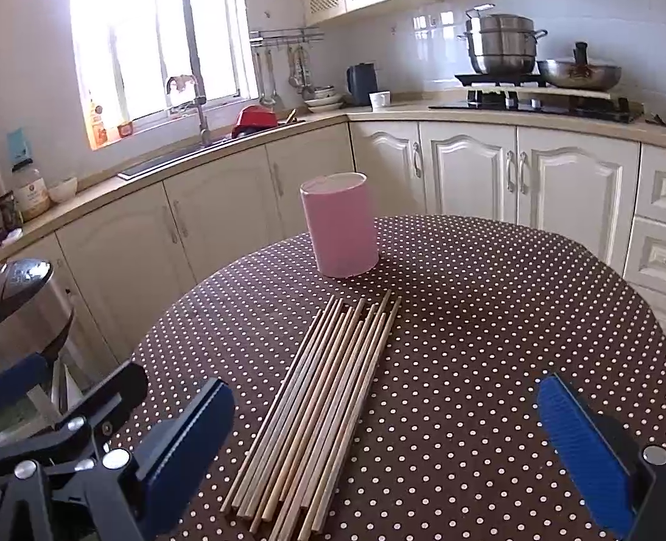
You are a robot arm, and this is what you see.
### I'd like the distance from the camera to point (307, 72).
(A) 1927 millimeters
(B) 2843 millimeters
A

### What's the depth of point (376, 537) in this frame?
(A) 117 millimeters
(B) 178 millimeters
B

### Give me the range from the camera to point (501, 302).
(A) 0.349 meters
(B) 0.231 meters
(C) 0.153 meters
A

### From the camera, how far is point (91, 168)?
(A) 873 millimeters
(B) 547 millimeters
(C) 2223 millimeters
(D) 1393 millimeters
D

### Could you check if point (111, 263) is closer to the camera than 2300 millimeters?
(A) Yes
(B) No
A

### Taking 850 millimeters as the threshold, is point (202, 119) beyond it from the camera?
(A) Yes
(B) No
A

